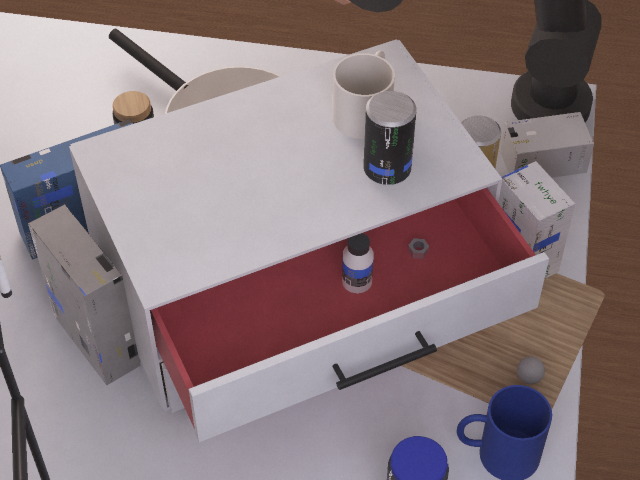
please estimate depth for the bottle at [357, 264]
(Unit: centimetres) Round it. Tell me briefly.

Looks like 170 cm.

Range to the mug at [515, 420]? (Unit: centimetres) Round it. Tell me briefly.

Approximately 174 cm.

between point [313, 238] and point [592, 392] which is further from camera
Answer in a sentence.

That's point [592, 392].

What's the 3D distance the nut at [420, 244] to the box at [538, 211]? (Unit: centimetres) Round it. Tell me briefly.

Roughly 18 cm in a straight line.

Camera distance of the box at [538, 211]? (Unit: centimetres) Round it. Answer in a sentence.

It's about 180 cm away.

